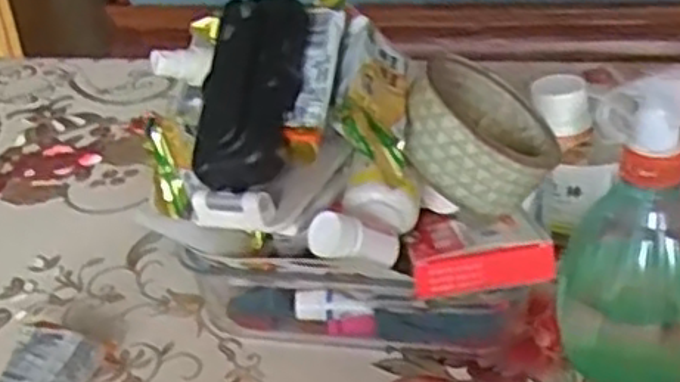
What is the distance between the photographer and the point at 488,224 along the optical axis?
0.482 m

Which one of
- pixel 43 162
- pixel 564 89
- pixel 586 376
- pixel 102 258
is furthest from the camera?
pixel 43 162

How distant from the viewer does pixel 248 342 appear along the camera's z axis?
1.804ft

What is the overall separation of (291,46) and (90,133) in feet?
1.343

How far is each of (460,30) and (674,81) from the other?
1015 millimetres

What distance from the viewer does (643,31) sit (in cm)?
133.4

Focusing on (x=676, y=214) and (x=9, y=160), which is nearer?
(x=676, y=214)

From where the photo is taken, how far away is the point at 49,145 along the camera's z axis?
0.799 meters

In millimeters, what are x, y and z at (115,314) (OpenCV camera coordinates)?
(-148, 82, 583)

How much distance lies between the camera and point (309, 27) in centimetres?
47.7

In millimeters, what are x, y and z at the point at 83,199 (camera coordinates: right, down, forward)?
(-210, 7, 722)

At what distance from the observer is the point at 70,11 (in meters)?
1.861

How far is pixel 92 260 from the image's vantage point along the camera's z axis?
63.7 centimetres

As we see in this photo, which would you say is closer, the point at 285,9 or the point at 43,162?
the point at 285,9

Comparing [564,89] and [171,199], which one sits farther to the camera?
[564,89]

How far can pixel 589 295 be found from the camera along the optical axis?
1.571 ft

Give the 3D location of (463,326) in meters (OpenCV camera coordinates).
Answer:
(0.072, 0.079, 0.521)

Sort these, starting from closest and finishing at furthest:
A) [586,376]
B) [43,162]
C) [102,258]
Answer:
[586,376]
[102,258]
[43,162]

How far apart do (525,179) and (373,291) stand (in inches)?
4.03

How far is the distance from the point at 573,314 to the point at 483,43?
3.182ft

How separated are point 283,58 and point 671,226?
8.35 inches

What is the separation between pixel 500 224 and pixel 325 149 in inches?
4.00

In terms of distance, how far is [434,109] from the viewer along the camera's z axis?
467 millimetres
